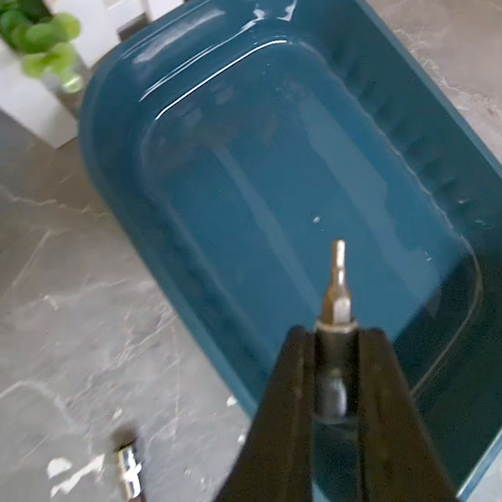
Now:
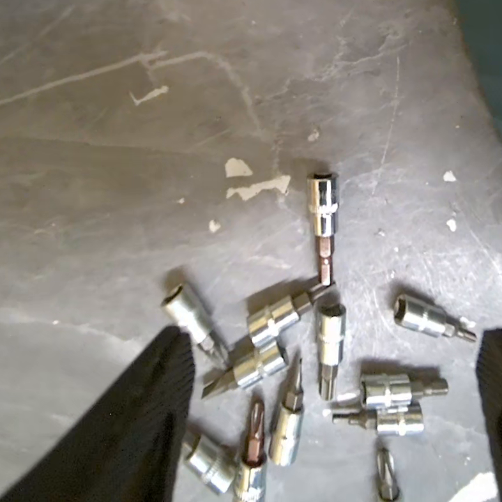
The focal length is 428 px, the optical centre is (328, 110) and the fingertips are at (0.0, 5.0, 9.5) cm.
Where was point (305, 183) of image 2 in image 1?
[114, 456]
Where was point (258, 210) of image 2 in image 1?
[81, 495]
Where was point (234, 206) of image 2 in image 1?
[59, 500]
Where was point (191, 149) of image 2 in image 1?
[17, 466]
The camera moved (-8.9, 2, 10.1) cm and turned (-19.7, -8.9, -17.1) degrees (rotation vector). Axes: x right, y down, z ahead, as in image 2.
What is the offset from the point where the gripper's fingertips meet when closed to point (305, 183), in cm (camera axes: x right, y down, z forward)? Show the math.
In image 1: (114, 456)
Lens distortion: small
Corrected for the turn = (114, 456) rotated by (19.7, 8.9, 17.1) degrees = (165, 198)
Disparity in x = 165 - 305 = -140 px
Pixels from centre = 165 - 328 = -163 px
Depth = (focal length · move right - pixels from centre · move ahead) / disparity = (428 · (-8.9) - (-163) · 10.1) / (-140) = (-3809.2 - (-1646.3)) / (-140) = -2162.9 / (-140) = 15.4 cm
Right of the camera ≈ -0.8 cm
Down from the camera ≈ 2.4 cm
Offset = (right, down, depth) - fingertips = (-0.8, 2.4, 15.4) - (0.0, 5.0, 9.5) = (-0.8, -2.6, 5.9) cm
Between the fingers? no
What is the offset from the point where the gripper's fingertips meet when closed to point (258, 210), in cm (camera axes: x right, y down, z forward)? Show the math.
In image 1: (81, 495)
Lens distortion: small
Corrected for the turn = (81, 495) rotated by (19.7, 8.9, 17.1) degrees = (138, 215)
Disparity in x = 138 - 258 = -120 px
Pixels from centre = 138 - 328 = -190 px
Depth = (focal length · move right - pixels from centre · move ahead) / disparity = (428 · (-8.9) - (-190) · 10.1) / (-120) = (-3809.2 - (-1919)) / (-120) = -1890.2 / (-120) = 15.8 cm
Right of the camera ≈ -2.6 cm
Down from the camera ≈ 3.5 cm
Offset = (right, down, depth) - fingertips = (-2.6, 3.5, 15.8) - (0.0, 5.0, 9.5) = (-2.6, -1.5, 6.3) cm
Between the fingers? no
